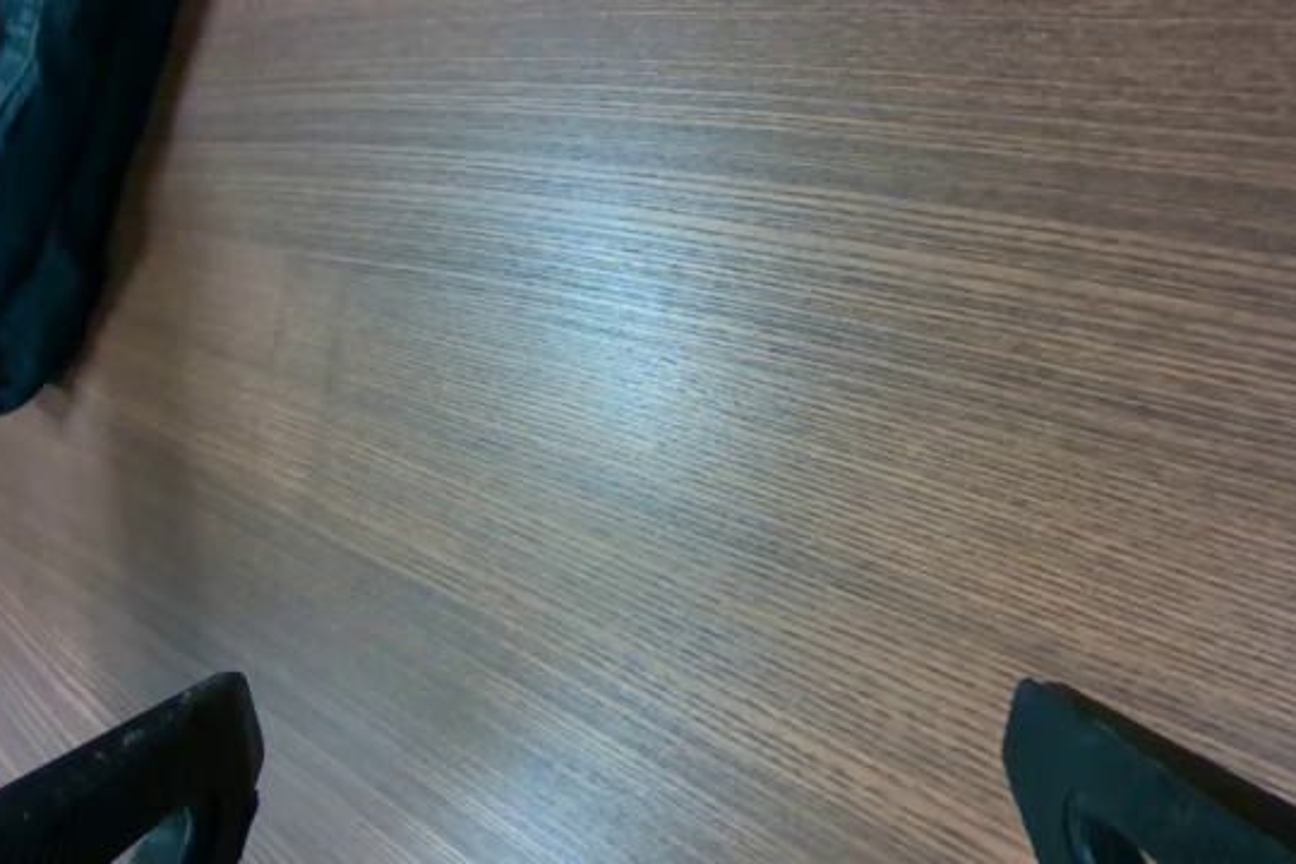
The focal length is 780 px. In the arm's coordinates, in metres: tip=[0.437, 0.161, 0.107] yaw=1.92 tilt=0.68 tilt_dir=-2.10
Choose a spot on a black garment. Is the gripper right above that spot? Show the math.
Black garment: at (20, 279)
Going straight down, the gripper lands at: (862, 599)
Error right in the image: about -0.389 m
Error up in the image: about 0.126 m
Image right, in the arm's axes = (cos(yaw), sin(yaw)) = (cos(1.92), sin(1.92)) = (-0.342, 0.940)
Image up, in the arm's axes = (-sin(yaw), cos(yaw)) = (-0.940, -0.342)
Move = error right * image right + error up * image up = -0.389 * (-0.342, 0.940) + 0.126 * (-0.940, -0.342) = (0.015, -0.409) m
Target = tip + move = (0.437, 0.161) + (0.015, -0.409) = (0.452, -0.248) m
Length of the move = sqrt(0.015^2 + (-0.409)^2) = 0.409 m
Lined up (within 0.02 m)? 0.409 >= 0.02, so no
